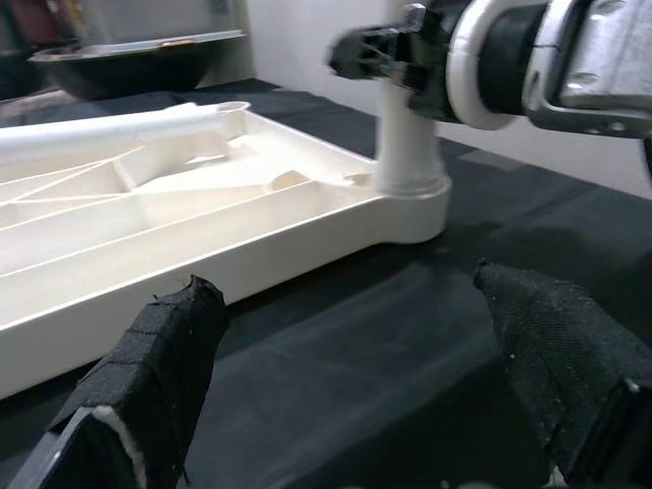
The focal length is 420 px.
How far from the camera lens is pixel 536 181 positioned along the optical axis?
39.3 centimetres

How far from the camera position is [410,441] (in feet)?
0.57

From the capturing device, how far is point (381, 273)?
0.27 m

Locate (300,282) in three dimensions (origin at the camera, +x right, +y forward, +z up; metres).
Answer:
(-0.018, 0.264, -0.024)

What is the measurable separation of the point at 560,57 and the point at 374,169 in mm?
147

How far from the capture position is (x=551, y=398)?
0.245ft

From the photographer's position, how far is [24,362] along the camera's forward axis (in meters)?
0.19

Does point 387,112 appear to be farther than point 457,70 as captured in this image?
Yes

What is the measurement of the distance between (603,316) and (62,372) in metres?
0.23

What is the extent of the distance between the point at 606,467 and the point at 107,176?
0.41 m

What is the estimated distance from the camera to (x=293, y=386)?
0.646ft

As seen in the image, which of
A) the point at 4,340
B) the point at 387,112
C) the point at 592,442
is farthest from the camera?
the point at 387,112

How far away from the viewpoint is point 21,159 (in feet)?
1.20

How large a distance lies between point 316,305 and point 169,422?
17.5 cm

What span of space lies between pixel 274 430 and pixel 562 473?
0.441ft

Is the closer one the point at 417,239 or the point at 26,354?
the point at 26,354

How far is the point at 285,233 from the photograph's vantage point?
0.791ft

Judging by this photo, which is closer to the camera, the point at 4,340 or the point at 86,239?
the point at 4,340

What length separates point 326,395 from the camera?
0.631 feet

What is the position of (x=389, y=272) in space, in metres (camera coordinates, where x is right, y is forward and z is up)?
(0.040, 0.273, -0.018)

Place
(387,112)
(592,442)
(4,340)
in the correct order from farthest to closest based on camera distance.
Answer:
(387,112) → (4,340) → (592,442)

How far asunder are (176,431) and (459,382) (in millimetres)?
156

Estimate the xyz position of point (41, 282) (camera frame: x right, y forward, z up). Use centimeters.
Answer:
(-15.2, 21.7, -2.0)
